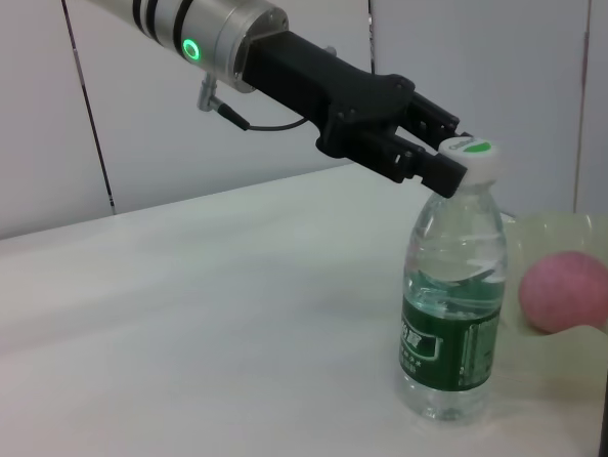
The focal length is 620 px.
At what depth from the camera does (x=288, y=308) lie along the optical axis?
0.562 meters

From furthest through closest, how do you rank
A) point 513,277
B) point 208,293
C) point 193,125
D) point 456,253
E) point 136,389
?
point 193,125 > point 208,293 > point 513,277 > point 136,389 > point 456,253

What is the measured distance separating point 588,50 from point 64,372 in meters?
0.518

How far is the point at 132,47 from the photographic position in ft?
2.619

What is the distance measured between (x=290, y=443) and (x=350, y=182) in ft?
1.737

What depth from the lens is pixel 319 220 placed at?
0.754 meters

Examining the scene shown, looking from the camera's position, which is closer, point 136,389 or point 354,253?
point 136,389

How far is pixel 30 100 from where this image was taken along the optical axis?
78.2 centimetres

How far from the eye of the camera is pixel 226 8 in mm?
387

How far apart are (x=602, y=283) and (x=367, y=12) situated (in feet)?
1.848

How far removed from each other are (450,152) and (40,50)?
60.7 cm

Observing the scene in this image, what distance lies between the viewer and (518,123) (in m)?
0.656

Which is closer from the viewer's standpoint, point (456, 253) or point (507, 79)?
point (456, 253)

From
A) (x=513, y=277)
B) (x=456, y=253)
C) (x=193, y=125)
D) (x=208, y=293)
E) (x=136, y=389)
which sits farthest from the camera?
(x=193, y=125)

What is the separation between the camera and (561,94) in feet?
1.938

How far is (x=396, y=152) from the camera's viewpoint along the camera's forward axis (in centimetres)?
35.5

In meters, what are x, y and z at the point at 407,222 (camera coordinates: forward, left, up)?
(0.725, -0.122, 0.007)

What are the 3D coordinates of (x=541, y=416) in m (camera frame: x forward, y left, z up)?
(0.401, -0.152, -0.120)

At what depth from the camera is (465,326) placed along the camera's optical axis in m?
0.368

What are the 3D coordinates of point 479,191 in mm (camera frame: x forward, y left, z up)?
(352, -99, 21)

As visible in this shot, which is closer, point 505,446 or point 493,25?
point 505,446

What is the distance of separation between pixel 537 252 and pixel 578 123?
0.429 ft

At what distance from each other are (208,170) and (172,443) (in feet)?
1.761
